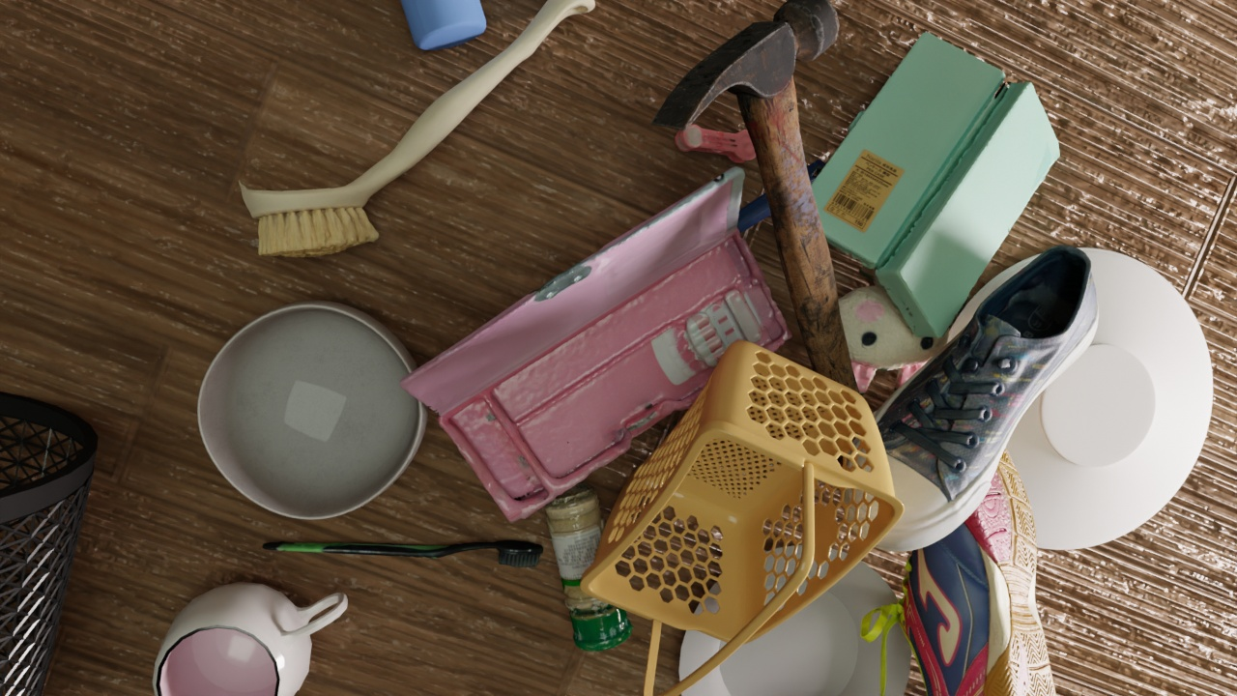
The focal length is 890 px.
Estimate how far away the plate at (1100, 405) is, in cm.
65.3
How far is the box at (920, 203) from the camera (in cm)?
59.7
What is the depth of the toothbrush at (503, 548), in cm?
60.7
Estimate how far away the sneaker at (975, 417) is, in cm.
56.4
